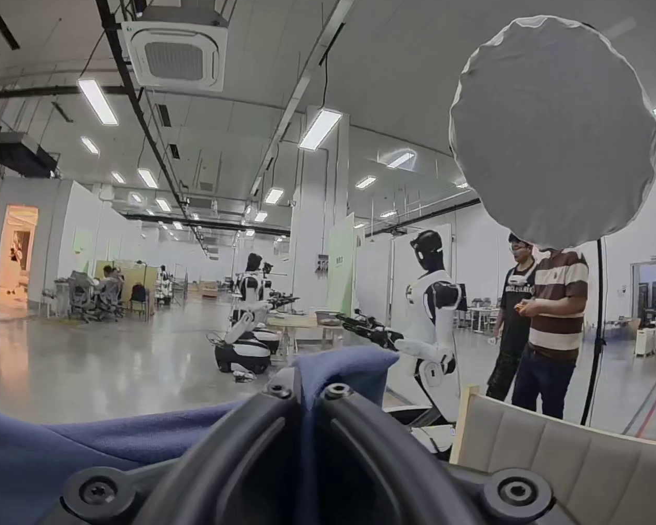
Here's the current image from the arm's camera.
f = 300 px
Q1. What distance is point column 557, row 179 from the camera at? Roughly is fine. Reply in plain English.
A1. Its depth is about 0.8 m.

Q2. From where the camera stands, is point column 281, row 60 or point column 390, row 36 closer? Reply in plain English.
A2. Point column 390, row 36 is nearer the lens.

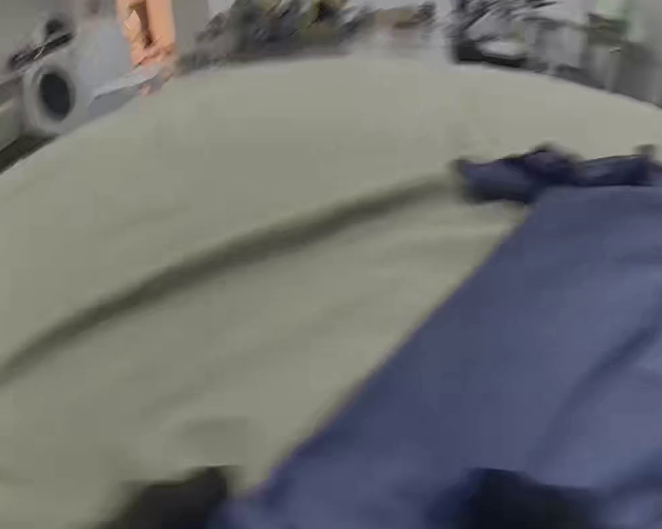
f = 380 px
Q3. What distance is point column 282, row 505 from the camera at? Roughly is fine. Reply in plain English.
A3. Its depth is about 0.1 m.

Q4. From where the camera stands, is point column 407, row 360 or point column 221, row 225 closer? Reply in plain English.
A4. Point column 407, row 360 is nearer the lens.

